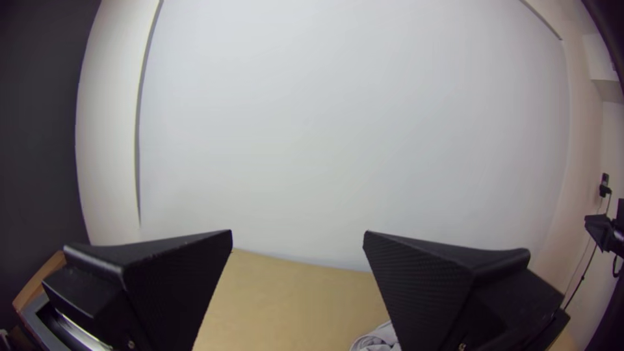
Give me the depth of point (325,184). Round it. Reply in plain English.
From the look of it, point (325,184) is 61 cm from the camera.
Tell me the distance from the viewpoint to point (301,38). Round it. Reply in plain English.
Point (301,38) sits 53 cm from the camera.
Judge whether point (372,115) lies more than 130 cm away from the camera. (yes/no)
No
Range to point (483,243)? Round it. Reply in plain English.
Point (483,243) is at a depth of 59 cm.
